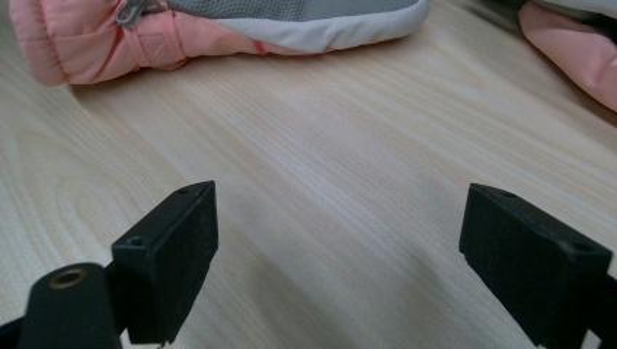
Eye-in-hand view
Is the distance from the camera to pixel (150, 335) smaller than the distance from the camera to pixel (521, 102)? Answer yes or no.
Yes.

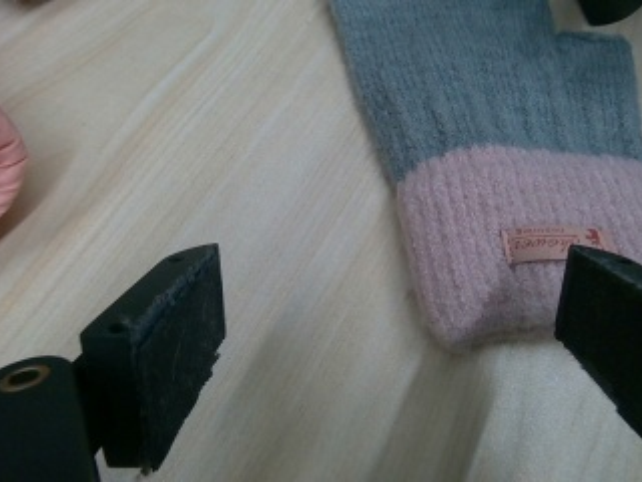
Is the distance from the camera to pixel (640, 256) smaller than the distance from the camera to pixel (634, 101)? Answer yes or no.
Yes.

